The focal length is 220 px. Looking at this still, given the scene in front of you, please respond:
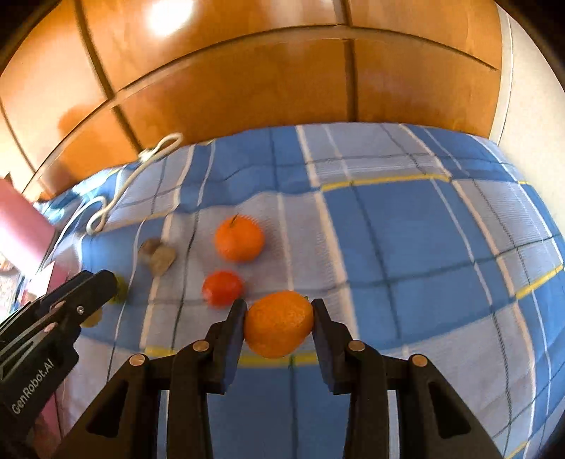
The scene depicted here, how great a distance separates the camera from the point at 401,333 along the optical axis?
123 mm

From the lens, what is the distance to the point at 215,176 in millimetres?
256

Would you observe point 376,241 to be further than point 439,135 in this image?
No

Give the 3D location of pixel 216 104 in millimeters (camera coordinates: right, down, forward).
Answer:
(-95, -221, 277)

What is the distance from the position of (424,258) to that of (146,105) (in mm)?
431

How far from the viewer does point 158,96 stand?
0.25 m

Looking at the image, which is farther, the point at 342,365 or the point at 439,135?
the point at 439,135

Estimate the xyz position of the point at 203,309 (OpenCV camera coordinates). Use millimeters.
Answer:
(-59, 50, 161)

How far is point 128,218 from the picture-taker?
9.71 inches

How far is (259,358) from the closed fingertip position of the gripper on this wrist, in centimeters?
4.1

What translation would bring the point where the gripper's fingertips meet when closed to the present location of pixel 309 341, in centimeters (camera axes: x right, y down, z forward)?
(2.0, 2.6, 0.3)

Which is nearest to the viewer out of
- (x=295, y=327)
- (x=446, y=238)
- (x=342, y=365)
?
(x=342, y=365)

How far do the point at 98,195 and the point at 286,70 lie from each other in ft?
1.40

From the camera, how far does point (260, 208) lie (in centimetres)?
20.5

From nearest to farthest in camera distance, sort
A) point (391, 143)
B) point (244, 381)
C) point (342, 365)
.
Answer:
point (342, 365) < point (244, 381) < point (391, 143)

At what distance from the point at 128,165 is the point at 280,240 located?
36.1cm

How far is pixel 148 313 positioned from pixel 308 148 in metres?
0.26

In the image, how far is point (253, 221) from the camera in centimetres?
16.9

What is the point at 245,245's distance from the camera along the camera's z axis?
162 millimetres

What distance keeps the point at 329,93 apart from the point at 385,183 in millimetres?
189

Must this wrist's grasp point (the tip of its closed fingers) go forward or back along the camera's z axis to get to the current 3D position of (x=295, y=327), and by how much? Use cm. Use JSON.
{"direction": "back", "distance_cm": 3.3}

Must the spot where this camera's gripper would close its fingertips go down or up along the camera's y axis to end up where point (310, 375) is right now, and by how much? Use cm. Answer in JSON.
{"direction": "down", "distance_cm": 4.5}

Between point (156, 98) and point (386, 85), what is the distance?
14.64 inches

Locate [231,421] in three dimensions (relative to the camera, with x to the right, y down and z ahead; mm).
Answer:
(-31, 115, 107)

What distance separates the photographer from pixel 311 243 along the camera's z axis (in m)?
0.17

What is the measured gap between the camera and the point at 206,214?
221 millimetres
